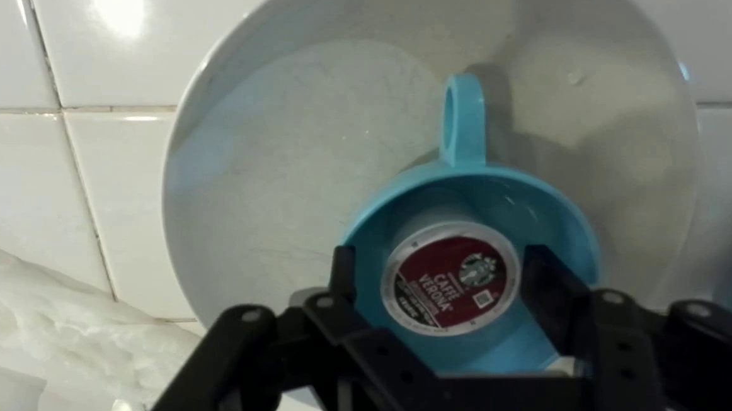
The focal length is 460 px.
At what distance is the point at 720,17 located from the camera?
7.40 inches

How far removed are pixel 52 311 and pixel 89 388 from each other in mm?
59

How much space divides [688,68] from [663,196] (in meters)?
0.054

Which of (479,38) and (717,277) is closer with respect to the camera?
(479,38)

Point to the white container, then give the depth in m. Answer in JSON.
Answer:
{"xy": [448, 277], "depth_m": 0.160}

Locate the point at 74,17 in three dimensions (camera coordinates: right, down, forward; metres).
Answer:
(-0.113, -0.073, 0.178)

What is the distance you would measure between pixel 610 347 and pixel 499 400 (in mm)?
27

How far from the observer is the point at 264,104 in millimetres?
179

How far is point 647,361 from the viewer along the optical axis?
0.091 metres

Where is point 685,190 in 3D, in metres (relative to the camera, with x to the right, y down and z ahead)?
(0.130, -0.006, 0.191)

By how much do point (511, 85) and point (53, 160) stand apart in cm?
19.9

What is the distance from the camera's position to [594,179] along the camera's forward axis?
0.204 m

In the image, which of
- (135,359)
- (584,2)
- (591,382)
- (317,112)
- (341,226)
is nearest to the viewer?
(591,382)

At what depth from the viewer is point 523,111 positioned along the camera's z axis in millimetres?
194

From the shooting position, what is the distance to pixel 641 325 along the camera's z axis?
0.374 feet

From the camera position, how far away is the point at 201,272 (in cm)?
20.1

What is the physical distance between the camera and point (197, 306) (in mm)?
203

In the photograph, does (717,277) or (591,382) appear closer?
(591,382)

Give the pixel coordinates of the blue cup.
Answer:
(545, 217)
